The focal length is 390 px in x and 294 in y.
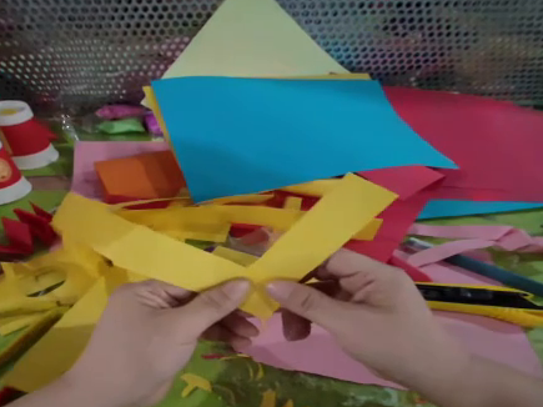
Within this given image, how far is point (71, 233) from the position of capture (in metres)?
0.296

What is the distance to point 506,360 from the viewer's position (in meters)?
0.289

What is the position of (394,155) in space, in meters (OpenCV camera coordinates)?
(0.130, -0.063, 0.485)

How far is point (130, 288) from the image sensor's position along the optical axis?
0.190 m

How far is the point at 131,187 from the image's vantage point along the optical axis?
1.323 ft

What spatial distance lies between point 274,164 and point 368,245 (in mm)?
146

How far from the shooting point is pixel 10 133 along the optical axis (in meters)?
0.420

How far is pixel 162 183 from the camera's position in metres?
0.414

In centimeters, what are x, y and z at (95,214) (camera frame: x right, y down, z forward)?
(-13.3, 1.0, 28.3)

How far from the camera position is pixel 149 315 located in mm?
177

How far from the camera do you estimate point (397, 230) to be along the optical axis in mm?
385

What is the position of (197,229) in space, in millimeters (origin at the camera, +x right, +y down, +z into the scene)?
(-70, 33, 369)

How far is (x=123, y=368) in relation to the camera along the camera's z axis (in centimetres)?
15.4
